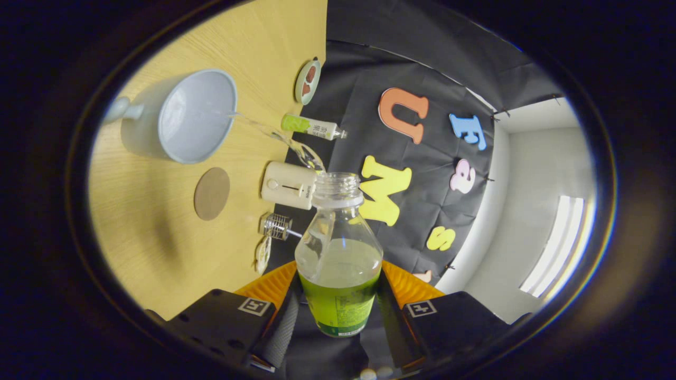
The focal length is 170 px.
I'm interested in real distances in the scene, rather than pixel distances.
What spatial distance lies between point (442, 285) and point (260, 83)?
5.846 ft

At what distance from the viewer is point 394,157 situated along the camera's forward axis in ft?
2.56

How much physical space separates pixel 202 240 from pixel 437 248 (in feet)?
3.95

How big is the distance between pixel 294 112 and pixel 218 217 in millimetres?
496

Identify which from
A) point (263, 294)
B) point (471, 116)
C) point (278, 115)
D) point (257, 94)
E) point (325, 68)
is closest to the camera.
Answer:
point (263, 294)

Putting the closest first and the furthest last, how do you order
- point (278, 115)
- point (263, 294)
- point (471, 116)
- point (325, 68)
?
point (263, 294) → point (278, 115) → point (325, 68) → point (471, 116)

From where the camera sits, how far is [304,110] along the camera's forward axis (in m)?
0.64

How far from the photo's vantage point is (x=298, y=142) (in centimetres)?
66.0

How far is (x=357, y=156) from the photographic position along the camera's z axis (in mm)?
745

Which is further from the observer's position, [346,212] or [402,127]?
[402,127]

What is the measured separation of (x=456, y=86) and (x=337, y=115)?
0.89 metres

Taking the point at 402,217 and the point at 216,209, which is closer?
the point at 216,209

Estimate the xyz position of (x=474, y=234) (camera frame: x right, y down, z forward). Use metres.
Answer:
(0.990, 0.353, 0.952)

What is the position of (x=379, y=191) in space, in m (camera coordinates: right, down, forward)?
(0.181, -0.013, 0.816)

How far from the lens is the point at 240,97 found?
23.3cm

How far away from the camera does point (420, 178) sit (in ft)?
2.74

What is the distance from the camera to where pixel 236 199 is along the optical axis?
1.254ft

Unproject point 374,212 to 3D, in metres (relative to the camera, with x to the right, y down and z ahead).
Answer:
(0.160, 0.108, 0.840)

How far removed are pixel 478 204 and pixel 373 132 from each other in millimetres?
918

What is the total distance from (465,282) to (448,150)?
4.754ft

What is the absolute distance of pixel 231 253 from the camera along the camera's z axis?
0.38 metres

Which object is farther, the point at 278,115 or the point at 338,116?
the point at 338,116

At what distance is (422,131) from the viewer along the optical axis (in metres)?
0.77
